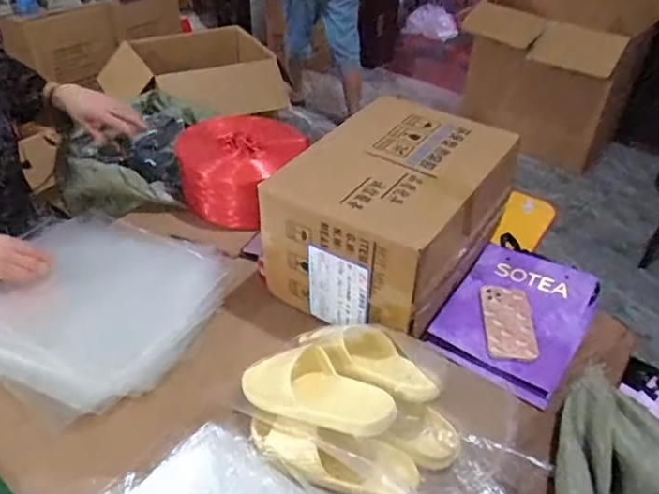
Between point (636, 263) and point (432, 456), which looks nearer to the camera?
point (432, 456)

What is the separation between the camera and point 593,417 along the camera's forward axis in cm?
73.6

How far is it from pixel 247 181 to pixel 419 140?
1.158 ft

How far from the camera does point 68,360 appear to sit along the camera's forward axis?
0.836m

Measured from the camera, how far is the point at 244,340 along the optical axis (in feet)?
2.911

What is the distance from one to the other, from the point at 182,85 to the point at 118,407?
1418 millimetres

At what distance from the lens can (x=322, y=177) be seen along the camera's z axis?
32.80 inches

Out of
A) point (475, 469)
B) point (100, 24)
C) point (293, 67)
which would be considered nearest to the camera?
point (475, 469)

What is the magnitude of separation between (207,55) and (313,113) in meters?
0.719

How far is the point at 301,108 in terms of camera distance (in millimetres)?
2534

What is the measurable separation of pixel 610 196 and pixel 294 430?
157.5cm

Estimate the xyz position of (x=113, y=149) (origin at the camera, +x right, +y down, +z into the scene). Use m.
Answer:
(-0.488, -0.221, 1.290)

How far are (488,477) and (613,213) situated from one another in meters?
1.436

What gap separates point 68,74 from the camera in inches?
79.95

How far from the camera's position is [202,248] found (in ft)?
3.314

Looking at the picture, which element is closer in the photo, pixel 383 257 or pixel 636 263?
pixel 383 257

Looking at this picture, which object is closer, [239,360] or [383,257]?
[383,257]

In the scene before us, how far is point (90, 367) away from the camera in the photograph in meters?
0.832

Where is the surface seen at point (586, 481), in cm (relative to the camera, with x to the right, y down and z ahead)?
(32.2, 29.4, 70.1)

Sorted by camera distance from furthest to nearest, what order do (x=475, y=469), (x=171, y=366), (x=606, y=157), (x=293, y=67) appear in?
1. (x=293, y=67)
2. (x=606, y=157)
3. (x=171, y=366)
4. (x=475, y=469)

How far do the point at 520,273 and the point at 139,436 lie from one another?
66.7 centimetres

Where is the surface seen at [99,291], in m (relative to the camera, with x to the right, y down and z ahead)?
(-0.371, 0.073, 0.918)

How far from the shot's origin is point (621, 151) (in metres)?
1.837
